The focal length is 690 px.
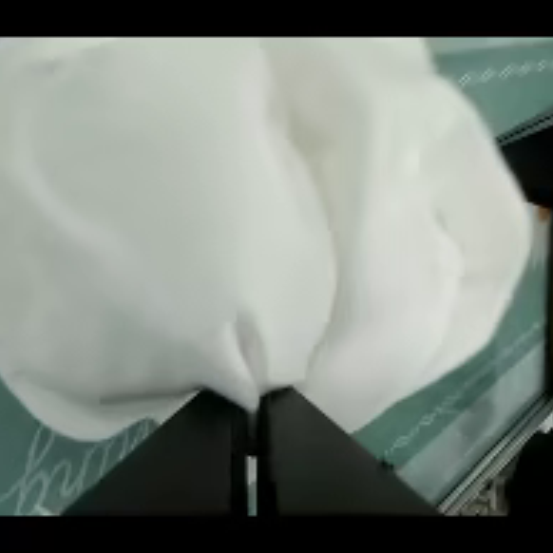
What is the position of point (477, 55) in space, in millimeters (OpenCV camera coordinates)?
(152, -167, 524)

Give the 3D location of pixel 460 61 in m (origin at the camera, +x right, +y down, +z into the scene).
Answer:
(0.134, -0.157, 0.503)

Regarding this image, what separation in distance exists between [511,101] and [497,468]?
0.312 meters

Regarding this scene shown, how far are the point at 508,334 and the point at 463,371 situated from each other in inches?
3.44

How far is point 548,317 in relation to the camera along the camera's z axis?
688mm

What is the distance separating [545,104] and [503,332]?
0.691ft

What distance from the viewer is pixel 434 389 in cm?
52.0

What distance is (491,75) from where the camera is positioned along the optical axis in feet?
1.779

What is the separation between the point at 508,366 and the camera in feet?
2.043

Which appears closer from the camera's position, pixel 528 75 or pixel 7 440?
pixel 7 440

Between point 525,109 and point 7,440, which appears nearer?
point 7,440

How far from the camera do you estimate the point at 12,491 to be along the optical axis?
10.66 inches

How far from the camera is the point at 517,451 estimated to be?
621 mm

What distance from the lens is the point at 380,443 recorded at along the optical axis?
1.535ft

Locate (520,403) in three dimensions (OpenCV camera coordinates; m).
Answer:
(0.230, 0.120, 0.651)

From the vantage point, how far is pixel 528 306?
647mm

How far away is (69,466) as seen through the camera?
289 mm

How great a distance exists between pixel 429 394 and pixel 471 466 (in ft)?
0.356

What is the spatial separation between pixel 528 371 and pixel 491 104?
265 mm

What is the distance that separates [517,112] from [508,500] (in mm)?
332
